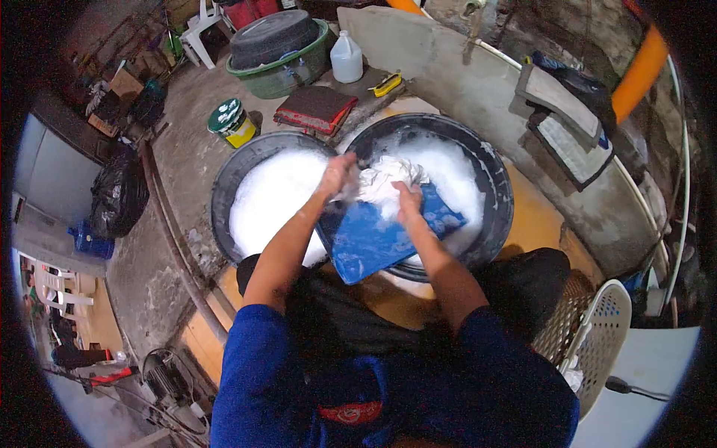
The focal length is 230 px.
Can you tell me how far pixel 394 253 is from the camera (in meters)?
0.53

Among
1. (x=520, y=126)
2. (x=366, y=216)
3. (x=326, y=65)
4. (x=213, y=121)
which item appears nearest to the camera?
(x=366, y=216)

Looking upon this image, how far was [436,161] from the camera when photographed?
29.33 inches

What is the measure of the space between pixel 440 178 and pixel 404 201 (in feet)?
0.96

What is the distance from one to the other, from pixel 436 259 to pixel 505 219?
1.034 feet

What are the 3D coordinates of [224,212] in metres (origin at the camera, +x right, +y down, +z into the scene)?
(-0.523, -0.039, 0.741)

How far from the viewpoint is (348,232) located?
529 millimetres

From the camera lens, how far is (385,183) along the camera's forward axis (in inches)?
22.85

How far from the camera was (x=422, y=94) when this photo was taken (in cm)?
90.6

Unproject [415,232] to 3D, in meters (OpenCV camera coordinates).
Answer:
(0.110, 0.020, 0.485)

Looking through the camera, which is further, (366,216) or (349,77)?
(349,77)

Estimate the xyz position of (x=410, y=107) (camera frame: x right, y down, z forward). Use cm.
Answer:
(20.8, -51.8, 91.7)

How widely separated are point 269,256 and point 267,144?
577 millimetres

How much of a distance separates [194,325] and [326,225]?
0.86 m

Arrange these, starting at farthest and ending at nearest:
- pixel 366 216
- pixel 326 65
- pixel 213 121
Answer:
pixel 326 65 → pixel 213 121 → pixel 366 216

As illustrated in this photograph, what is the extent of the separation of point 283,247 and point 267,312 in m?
0.10

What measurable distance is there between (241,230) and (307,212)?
0.46m

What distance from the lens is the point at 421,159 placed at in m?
0.75

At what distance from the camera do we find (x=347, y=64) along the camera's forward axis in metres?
0.84

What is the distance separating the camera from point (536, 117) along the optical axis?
21.54 inches

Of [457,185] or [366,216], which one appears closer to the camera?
[366,216]

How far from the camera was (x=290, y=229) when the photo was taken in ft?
1.20

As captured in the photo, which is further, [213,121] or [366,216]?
[213,121]
